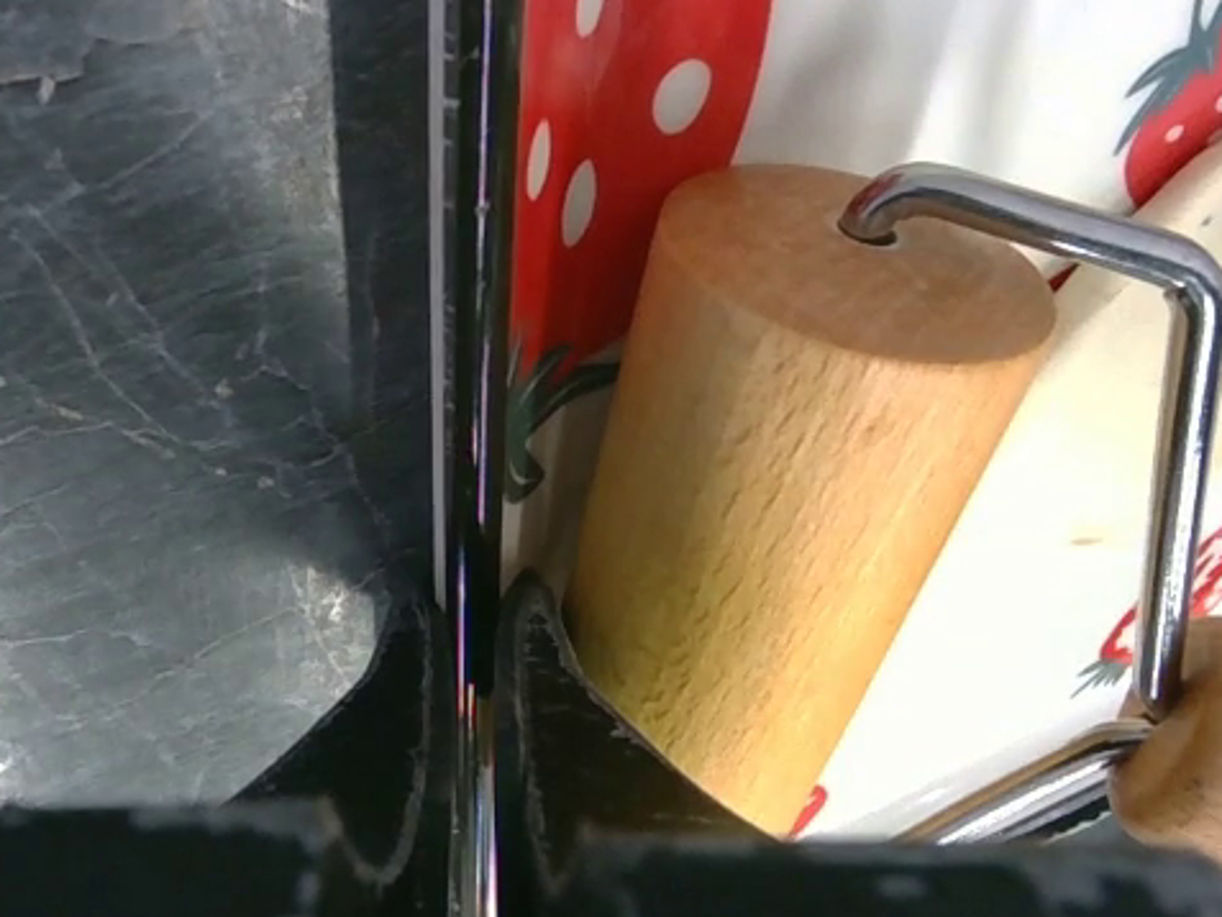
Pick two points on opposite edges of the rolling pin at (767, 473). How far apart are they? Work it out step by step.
Physical size ≈ 3.8 cm
Edges: (616, 393), (931, 561)
Apparent size = sqrt((931 - 616)^2 + (561 - 393)^2) = 357 px
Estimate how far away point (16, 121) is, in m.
0.09
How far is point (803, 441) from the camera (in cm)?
10.6
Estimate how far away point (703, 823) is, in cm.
8.0
